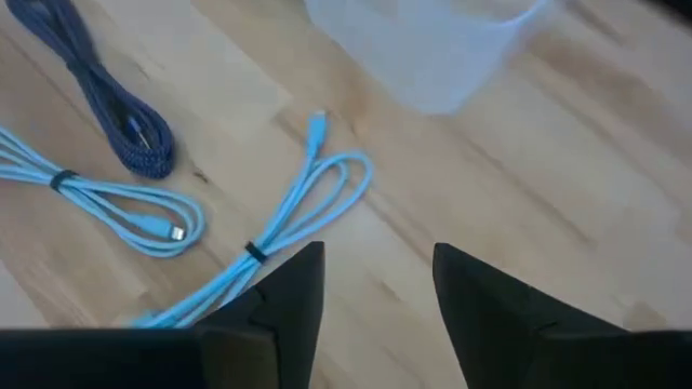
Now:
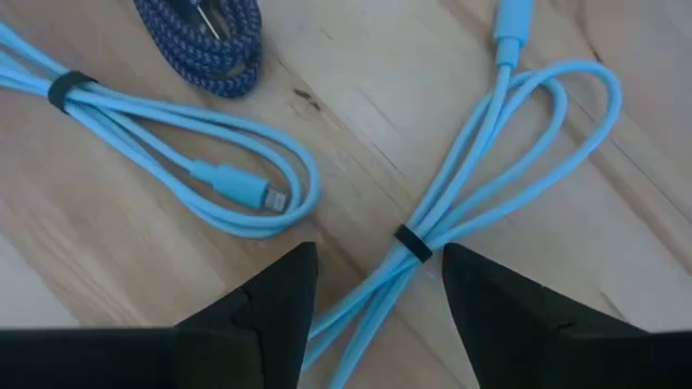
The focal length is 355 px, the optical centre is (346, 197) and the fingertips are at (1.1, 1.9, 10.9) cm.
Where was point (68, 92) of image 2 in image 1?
[62, 181]
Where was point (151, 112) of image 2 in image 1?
[108, 189]
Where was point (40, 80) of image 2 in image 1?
[47, 175]
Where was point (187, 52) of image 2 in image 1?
[131, 155]
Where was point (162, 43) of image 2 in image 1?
[119, 152]
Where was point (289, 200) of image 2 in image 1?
[185, 233]
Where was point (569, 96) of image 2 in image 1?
[347, 169]
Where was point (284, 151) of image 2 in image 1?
[184, 206]
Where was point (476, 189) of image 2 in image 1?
[293, 221]
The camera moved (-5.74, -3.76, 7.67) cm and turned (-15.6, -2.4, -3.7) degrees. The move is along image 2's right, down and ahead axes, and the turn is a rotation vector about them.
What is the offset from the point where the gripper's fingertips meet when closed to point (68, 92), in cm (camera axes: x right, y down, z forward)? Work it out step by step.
Same point in image 1: (62, 181)
Lens distortion: small
With the camera's turn undone = (62, 181) rotated by (15.6, 2.4, 3.7) degrees = (75, 64)
Shift in y = 64 - 92 = -28 px
Pixels from centre = 64 - 197 = -133 px
Depth = (focal length * move down - pixels from centre * move ahead) / shift = (355 * (-3.76) - (-133) * 7.67) / (-28) = (-1334.8 - (-1020.11)) / (-28) = -314.69 / (-28) = 11.2 cm
Right of the camera = (x - centre x) * depth / focal length = (68 - 346) * 11.2 / 355 = -8.8 cm
Down from the camera = (y - centre y) * depth / focal length = (92 - 197) * 11.2 / 355 = -3.3 cm
Offset = (right, down, depth) - fingertips = (-8.8, -3.3, 11.2) - (1.1, 1.9, 10.9) = (-9.9, -5.2, 0.3) cm
Is that point where the fingertips would close? no
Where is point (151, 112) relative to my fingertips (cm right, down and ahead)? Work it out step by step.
Same point in image 1: (108, 189)
Lens distortion: small
With the camera's turn undone = (108, 189) rotated by (15.6, 2.4, 3.7) degrees = (122, 75)
Shift in y = 75 - 112 = -37 px
Pixels from centre = 75 - 197 = -122 px
Depth = (focal length * move down - pixels from centre * move ahead) / shift = (355 * (-3.76) - (-122) * 7.67) / (-37) = (-1334.8 - (-935.74)) / (-37) = -399.06 / (-37) = 10.8 cm
Right of the camera = (x - centre x) * depth / focal length = (151 - 346) * 10.8 / 355 = -5.9 cm
Down from the camera = (y - centre y) * depth / focal length = (112 - 197) * 10.8 / 355 = -2.6 cm
Offset = (right, down, depth) - fingertips = (-5.9, -2.6, 10.8) - (1.1, 1.9, 10.9) = (-7.0, -4.5, -0.1) cm
Is that point where the fingertips would close? no
